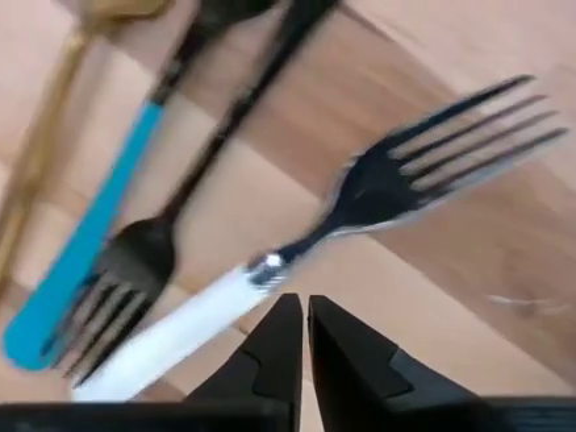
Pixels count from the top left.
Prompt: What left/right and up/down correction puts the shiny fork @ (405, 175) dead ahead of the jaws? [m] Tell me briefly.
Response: 0.03m right and 0.03m up.

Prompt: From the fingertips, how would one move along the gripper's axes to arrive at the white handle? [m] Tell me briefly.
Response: Roughly 0.05m left, 0.03m down and 0.03m forward.

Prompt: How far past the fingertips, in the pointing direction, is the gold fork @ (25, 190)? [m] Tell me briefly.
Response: Around 0.04m to go.

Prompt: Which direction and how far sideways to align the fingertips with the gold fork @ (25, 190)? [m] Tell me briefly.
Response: 0.09m left, approximately.

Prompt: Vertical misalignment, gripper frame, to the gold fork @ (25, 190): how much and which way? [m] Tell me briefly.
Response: Nudge it 0.02m up.

